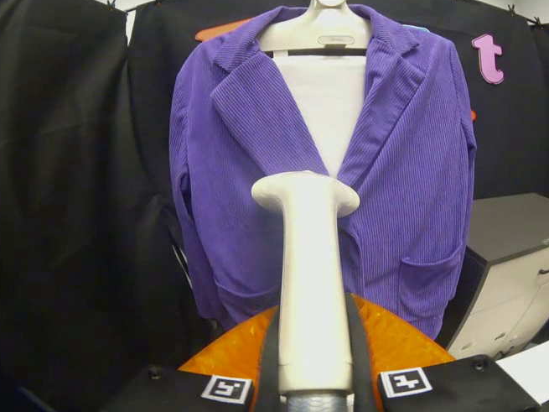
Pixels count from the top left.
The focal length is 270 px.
Q: Distance of the cabinet near x=526, y=260 from the lens? Measure in centimetres. Number only.
A: 37.1
Q: What distance separates the steamer near x=309, y=276 from the camera? Measure in centimetres. Number only.
A: 12.1
Q: The spot at x=230, y=195 and the spot at x=321, y=183: which is further from the camera?
A: spot at x=230, y=195
Q: closest to cam between the spot at x=432, y=119 and the spot at x=183, y=273?
A: spot at x=432, y=119
Q: Pick the farther one: the spot at x=521, y=111 or the spot at x=235, y=105.
A: spot at x=521, y=111
Q: How far back from the lens is the jacket near x=411, y=160? Measure in centimetres. Number only.
A: 32.8
Q: What is the true 3D distance from the cabinet near x=526, y=260 to the jacket near x=411, y=160? Measure in centimetres. Number only.
A: 38.7
